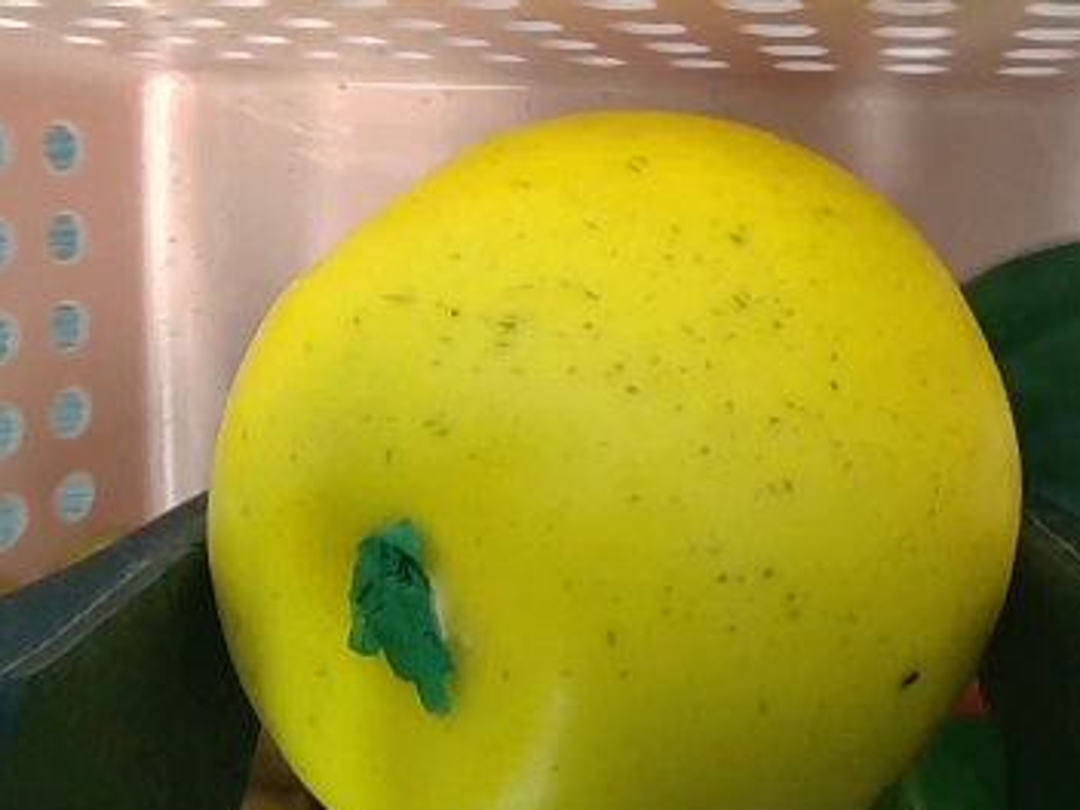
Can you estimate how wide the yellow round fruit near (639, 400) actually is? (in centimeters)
~7.4 centimeters
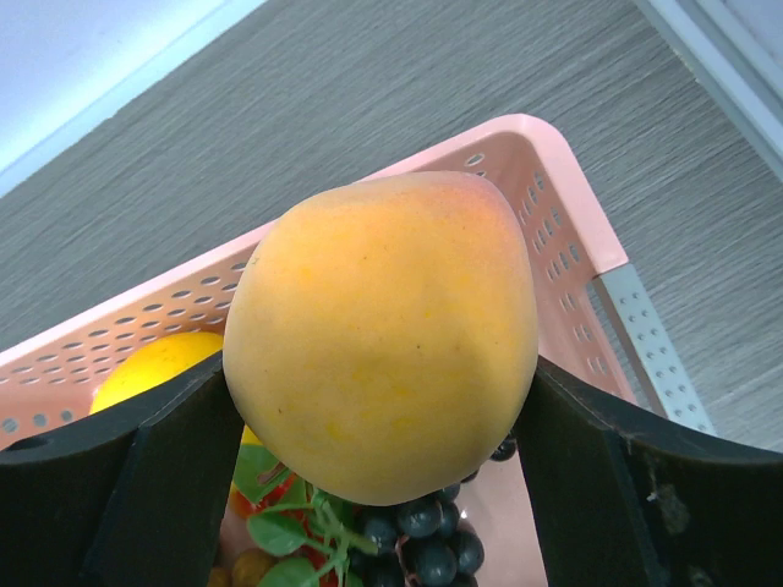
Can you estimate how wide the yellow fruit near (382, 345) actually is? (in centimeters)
~7.2 centimeters
